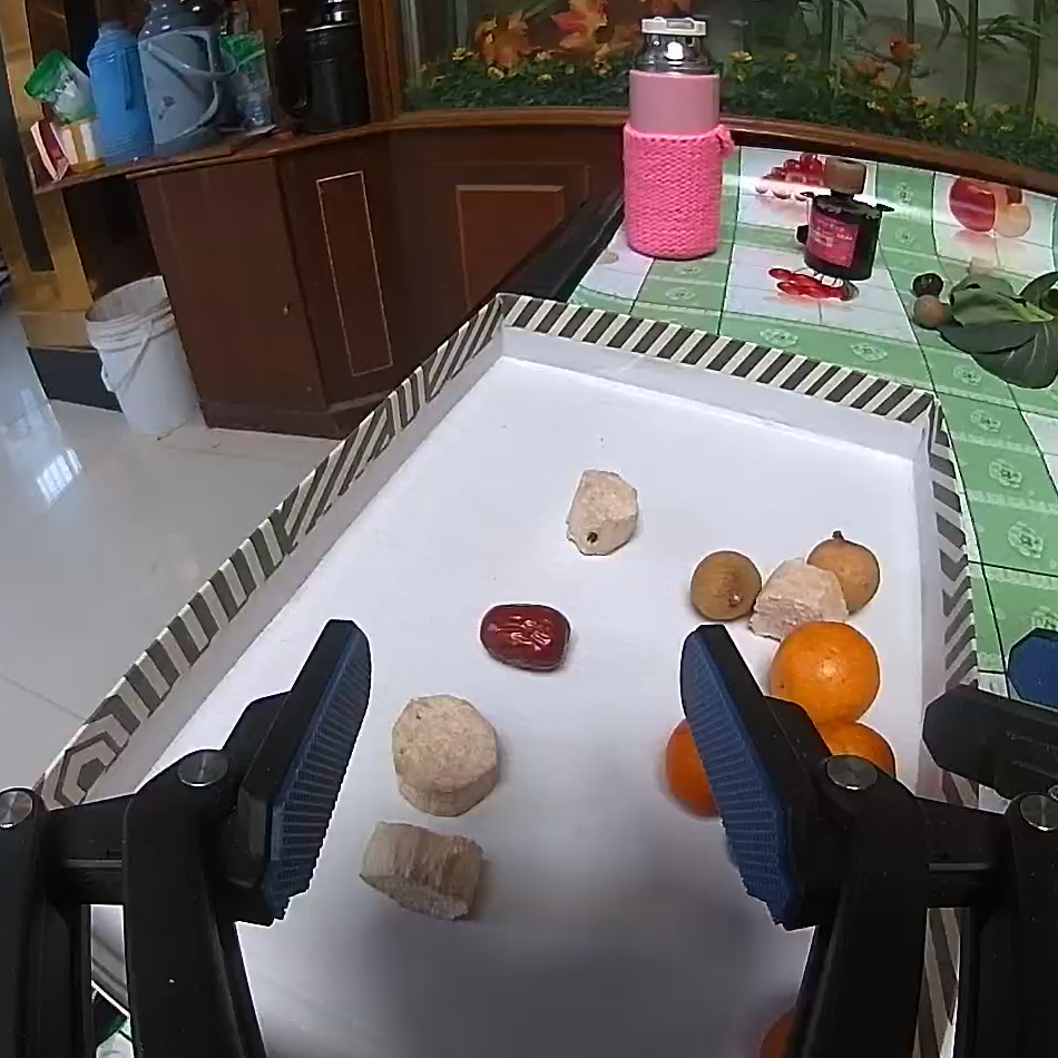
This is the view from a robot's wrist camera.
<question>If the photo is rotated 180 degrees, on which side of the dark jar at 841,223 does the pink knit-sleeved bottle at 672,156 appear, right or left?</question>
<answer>right</answer>
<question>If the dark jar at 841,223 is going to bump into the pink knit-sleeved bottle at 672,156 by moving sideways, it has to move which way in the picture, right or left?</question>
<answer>left</answer>
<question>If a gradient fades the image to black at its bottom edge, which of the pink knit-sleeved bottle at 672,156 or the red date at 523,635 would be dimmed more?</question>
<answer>the red date</answer>
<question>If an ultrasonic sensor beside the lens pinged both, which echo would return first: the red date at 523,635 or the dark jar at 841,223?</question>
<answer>the red date</answer>
